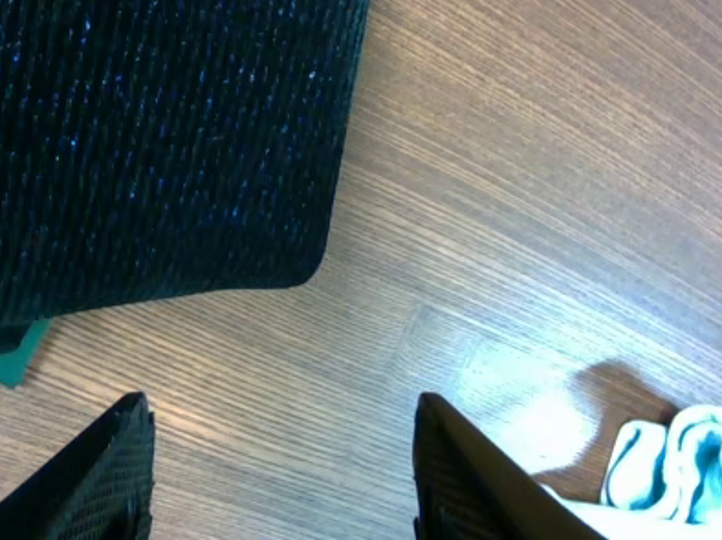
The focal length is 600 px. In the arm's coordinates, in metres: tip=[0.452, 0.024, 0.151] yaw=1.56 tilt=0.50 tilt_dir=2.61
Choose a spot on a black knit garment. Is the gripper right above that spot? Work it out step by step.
Black knit garment: at (28, 64)
Going straight down, the gripper lands at: (186, 279)
Gap right in the picture ≈ -0.041 m
Gap up in the picture ≈ 0.059 m
Picture right, in the arm's axes = (cos(yaw), sin(yaw)) = (cos(1.56), sin(1.56)) = (0.011, 1.000)
Picture up, in the arm's axes = (-sin(yaw), cos(yaw)) = (-1.000, 0.011)
Move = gap right × picture right + gap up × picture up = -0.041 × (0.011, 1.000) + 0.059 × (-1.000, 0.011) = (-0.059, -0.040) m
Goal = tip + move = (0.452, 0.024) + (-0.059, -0.040) = (0.393, -0.016) m
Length of the move = √((-0.059)² + (-0.040)²) = 0.071 m
Lined up (within 0.02 m)? 0.071 ≥ 0.02, so no
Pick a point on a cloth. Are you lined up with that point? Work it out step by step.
Cloth: at (688, 475)
Going straight down, the gripper lands at: (186, 279)
Gap right in the picture ≈ 0.278 m
Gap up in the picture ≈ -0.118 m
Picture right, in the arm's axes = (cos(yaw), sin(yaw)) = (cos(1.56), sin(1.56)) = (0.011, 1.000)
Picture up, in the arm's axes = (-sin(yaw), cos(yaw)) = (-1.000, 0.011)
Move = gap right × picture right + gap up × picture up = 0.278 × (0.011, 1.000) + (-0.118) × (-1.000, 0.011) = (0.121, 0.277) m
Goal = tip + move = (0.452, 0.024) + (0.121, 0.277) = (0.573, 0.301) m
Length of the move = √(0.121² + 0.277²) = 0.302 m
Lined up (within 0.02 m)? 0.302 ≥ 0.02, so no
